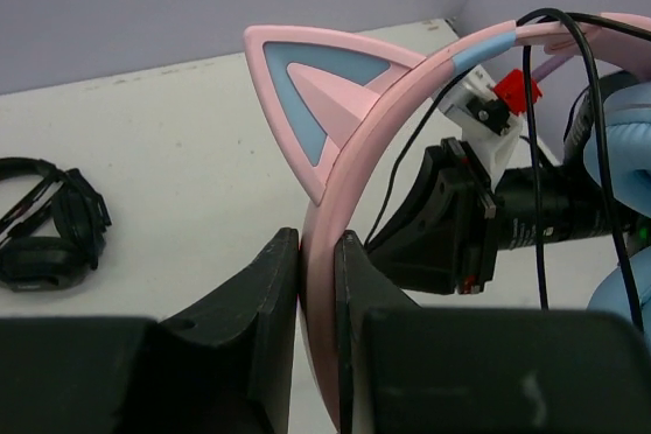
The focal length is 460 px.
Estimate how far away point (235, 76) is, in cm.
77.4
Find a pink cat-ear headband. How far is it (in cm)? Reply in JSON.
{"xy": [337, 93], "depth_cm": 13.0}
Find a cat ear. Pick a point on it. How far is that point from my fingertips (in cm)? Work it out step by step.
Where the fingertips would meet: pixel (316, 238), depth ≈ 14.9 cm
Cat ear: pixel (320, 79), depth ≈ 13.0 cm
Ahead = object depth - fingertip depth = 13.0 - 14.9 = -1.9 cm
Right of the fingertips ≈ 0.2 cm
Down from the fingertips ≈ -4.7 cm
Straight-line distance = sqrt(ahead^2 + right^2 + down^2) = sqrt((-1.9)^2 + 0.2^2 + (-4.7)^2) = 5.1 cm
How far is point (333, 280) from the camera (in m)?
0.126
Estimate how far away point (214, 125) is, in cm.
71.0
